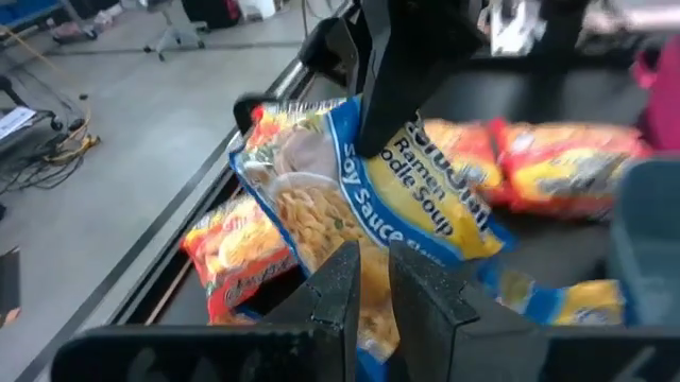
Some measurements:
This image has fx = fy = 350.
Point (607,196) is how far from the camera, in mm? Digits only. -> 279
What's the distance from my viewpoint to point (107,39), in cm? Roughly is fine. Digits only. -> 391
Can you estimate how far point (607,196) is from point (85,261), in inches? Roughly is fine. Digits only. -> 75
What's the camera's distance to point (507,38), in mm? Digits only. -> 511
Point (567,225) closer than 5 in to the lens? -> No
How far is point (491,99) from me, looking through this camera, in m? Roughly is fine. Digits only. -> 0.44
